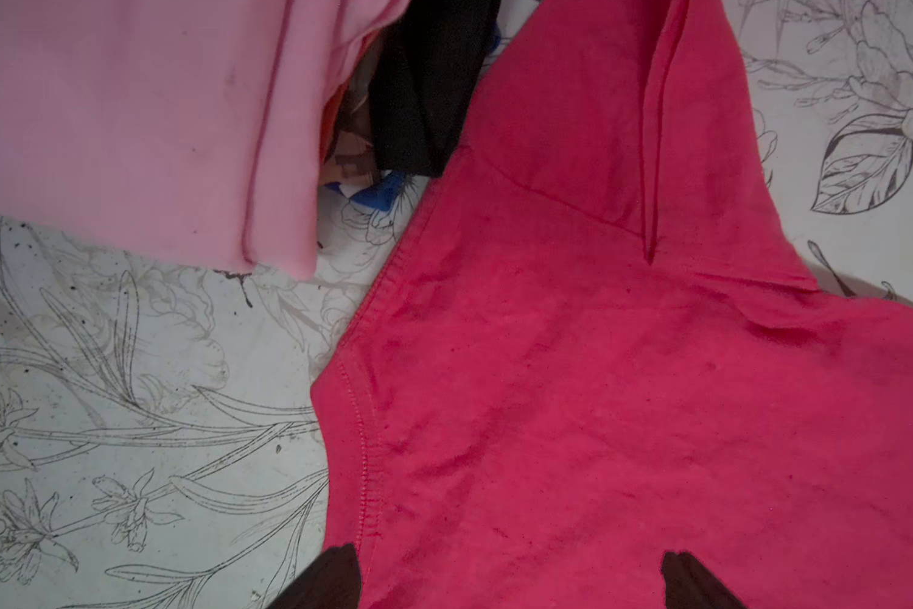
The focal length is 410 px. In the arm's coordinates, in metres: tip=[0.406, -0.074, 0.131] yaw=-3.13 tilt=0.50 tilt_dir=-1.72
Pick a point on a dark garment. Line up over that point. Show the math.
Dark garment: pixel (438, 41)
Where the gripper would land: (492, 452)
Error right in the picture ≈ -0.024 m
Error up in the picture ≈ 0.179 m
Picture right, in the arm's axes = (cos(yaw), sin(yaw)) = (cos(-3.13), sin(-3.13)) = (-1.000, -0.012)
Picture up, in the arm's axes = (-sin(yaw), cos(yaw)) = (0.012, -1.000)
Move = error right × picture right + error up × picture up = -0.024 × (-1.000, -0.012) + 0.179 × (0.012, -1.000) = (0.026, -0.179) m
Target = tip + move = (0.406, -0.074) + (0.026, -0.179) = (0.432, -0.253) m
Distance to move = √(0.026² + (-0.179)²) = 0.181 m
Lined up already (within 0.02 m)? 0.181 ≥ 0.02, so no
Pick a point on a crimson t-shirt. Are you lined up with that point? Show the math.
Crimson t-shirt: pixel (600, 389)
Where the gripper would land: (492, 452)
Error right in the picture ≈ 0.056 m
Error up in the picture ≈ 0.029 m
Picture right, in the arm's axes = (cos(yaw), sin(yaw)) = (cos(-3.13), sin(-3.13)) = (-1.000, -0.012)
Picture up, in the arm's axes = (-sin(yaw), cos(yaw)) = (0.012, -1.000)
Move = error right × picture right + error up × picture up = 0.056 × (-1.000, -0.012) + 0.029 × (0.012, -1.000) = (-0.056, -0.030) m
Target = tip + move = (0.406, -0.074) + (-0.056, -0.030) = (0.350, -0.104) m
Distance to move = √((-0.056)² + (-0.030)²) = 0.064 m
Lined up (within 0.02 m)? 0.064 ≥ 0.02, so no
